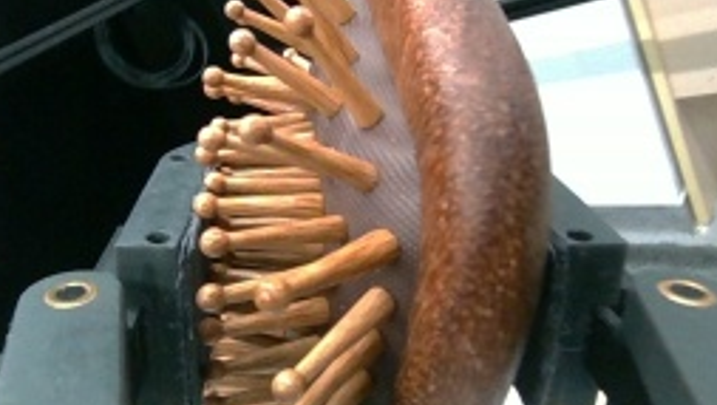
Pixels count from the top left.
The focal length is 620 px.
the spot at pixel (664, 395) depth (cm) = 7.2
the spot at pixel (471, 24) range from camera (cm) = 7.5
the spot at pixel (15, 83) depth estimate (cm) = 115.0
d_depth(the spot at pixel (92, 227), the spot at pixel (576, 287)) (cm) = 120.3
